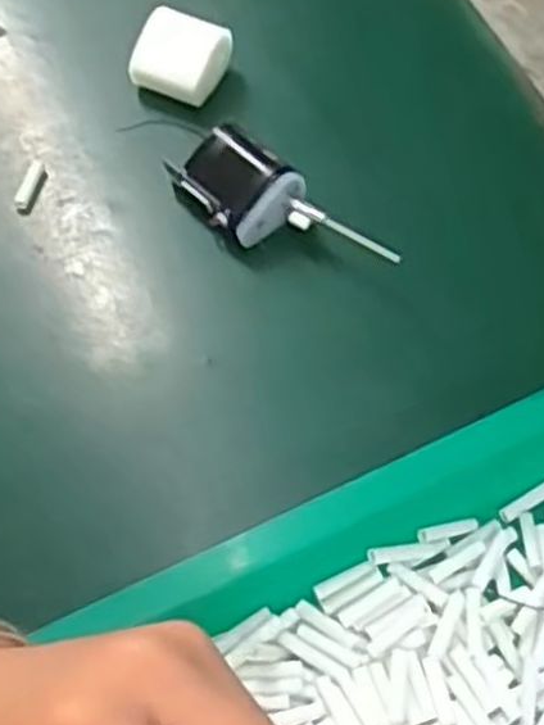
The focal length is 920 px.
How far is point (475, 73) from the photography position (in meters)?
0.42

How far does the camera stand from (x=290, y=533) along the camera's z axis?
11.24 inches

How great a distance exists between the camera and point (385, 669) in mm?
282

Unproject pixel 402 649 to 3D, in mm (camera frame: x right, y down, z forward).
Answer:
(42, 92, 282)

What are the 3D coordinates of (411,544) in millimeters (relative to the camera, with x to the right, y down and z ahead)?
(47, 62, 302)

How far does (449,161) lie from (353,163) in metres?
0.04

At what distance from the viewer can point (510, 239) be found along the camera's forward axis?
386 millimetres

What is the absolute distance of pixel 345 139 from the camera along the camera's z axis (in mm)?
413

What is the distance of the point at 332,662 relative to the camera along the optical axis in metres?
0.28

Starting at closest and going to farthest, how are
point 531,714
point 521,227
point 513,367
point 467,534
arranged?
point 531,714 → point 467,534 → point 513,367 → point 521,227

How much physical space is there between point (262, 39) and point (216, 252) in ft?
0.42

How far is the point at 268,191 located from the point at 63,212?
0.285 feet

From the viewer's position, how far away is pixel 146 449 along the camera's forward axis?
33.6 centimetres

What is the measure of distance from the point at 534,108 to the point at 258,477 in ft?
0.71

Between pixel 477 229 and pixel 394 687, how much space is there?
0.652ft

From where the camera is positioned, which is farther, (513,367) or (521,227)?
(521,227)

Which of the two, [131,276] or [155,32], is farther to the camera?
[155,32]

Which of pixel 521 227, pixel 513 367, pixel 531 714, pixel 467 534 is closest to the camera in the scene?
pixel 531 714

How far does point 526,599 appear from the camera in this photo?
0.29 metres

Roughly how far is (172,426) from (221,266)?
7.6cm

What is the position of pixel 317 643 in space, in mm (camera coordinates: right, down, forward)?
(15, 91, 287)

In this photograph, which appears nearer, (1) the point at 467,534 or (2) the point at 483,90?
(1) the point at 467,534

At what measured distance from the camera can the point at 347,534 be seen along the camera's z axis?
0.29 metres
